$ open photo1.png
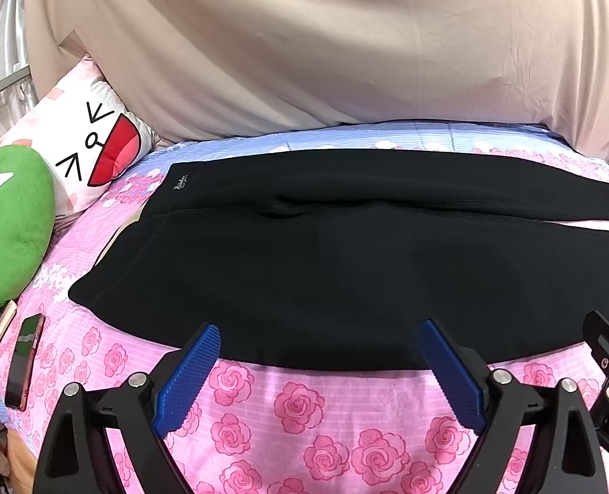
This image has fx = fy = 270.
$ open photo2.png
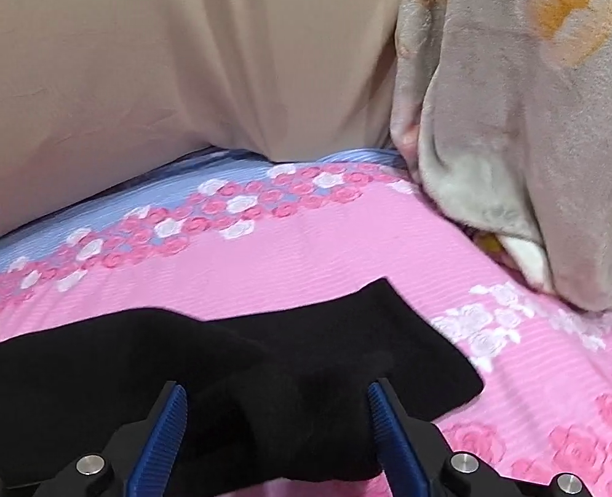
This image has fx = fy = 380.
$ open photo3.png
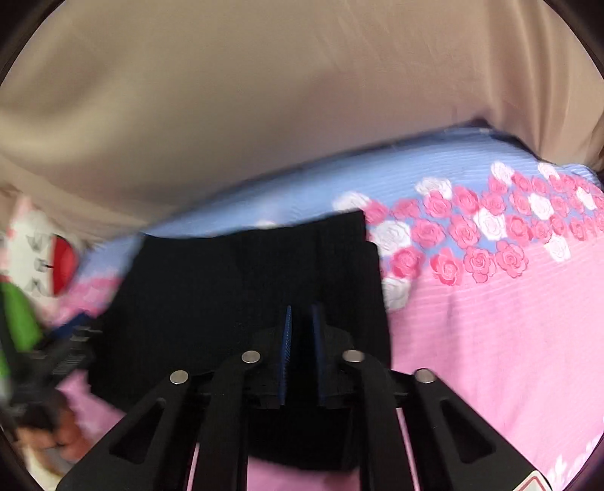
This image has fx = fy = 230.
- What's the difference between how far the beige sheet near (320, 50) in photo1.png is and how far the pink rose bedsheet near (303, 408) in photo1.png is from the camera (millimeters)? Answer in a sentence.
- The distance from the camera to the beige sheet near (320, 50) in photo1.png exceeds that to the pink rose bedsheet near (303, 408) in photo1.png by 180 mm.
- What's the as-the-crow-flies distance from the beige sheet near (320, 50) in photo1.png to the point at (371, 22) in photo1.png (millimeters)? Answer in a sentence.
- The beige sheet near (320, 50) in photo1.png and the point at (371, 22) in photo1.png are 97 mm apart.
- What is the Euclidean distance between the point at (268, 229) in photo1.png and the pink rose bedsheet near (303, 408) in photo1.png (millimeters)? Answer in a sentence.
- The point at (268, 229) in photo1.png and the pink rose bedsheet near (303, 408) in photo1.png sit about 188 mm from each other.
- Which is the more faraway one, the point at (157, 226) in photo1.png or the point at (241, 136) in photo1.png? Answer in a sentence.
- Given the point at (157, 226) in photo1.png and the point at (241, 136) in photo1.png, the farther one from the lens is the point at (241, 136) in photo1.png.
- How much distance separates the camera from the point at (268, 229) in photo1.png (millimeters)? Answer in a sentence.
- The point at (268, 229) in photo1.png lies at roughly 291 mm from the camera.
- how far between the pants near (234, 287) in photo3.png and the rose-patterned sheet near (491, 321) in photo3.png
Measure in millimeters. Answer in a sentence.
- The estimated distance from the rose-patterned sheet near (491, 321) in photo3.png to the pants near (234, 287) in photo3.png is 187 mm.
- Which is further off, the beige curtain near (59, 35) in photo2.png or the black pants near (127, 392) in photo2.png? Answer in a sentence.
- Ranking the beige curtain near (59, 35) in photo2.png and the black pants near (127, 392) in photo2.png by depth, the farther comes out as the beige curtain.
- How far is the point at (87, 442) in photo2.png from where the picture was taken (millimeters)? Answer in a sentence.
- The point at (87, 442) in photo2.png appears at a camera distance of 188 mm.
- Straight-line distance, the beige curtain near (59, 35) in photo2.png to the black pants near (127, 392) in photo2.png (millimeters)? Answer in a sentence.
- The distance separating the beige curtain near (59, 35) in photo2.png and the black pants near (127, 392) in photo2.png is roughly 378 mm.
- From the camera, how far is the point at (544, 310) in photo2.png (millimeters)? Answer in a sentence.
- The distance between the lens and the point at (544, 310) in photo2.png is 271 mm.
